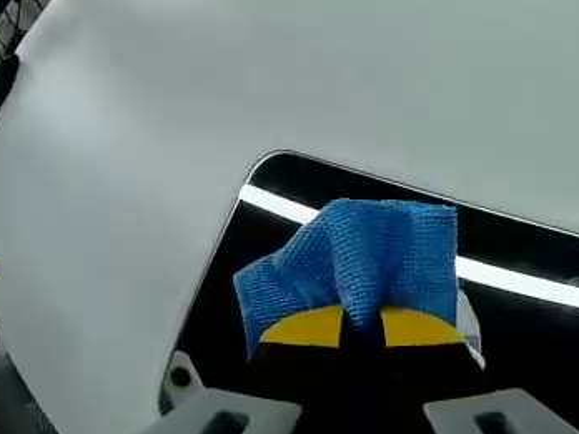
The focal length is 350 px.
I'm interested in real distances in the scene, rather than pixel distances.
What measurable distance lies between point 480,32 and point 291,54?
0.12 m

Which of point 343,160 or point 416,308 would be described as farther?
point 343,160

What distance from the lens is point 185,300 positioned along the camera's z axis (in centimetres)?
17.6

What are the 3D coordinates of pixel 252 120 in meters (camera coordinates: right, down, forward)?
(-0.022, -0.054, 0.192)

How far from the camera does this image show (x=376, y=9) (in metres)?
0.18

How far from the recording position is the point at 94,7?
1.148 feet

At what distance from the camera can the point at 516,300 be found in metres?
0.12

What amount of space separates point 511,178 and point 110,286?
22.9 cm

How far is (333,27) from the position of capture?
0.19 meters

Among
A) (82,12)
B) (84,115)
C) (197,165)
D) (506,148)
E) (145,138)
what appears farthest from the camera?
(82,12)

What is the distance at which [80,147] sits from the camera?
25.0 centimetres

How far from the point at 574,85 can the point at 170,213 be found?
0.23 m

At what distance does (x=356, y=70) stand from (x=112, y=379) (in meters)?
0.24

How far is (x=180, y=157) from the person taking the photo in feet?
0.67

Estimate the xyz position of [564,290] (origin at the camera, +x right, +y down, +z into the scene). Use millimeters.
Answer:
(109, 36, 109)

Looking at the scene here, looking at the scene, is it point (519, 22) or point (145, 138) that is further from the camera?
point (145, 138)

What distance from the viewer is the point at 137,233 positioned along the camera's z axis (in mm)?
200

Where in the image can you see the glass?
[573,366]
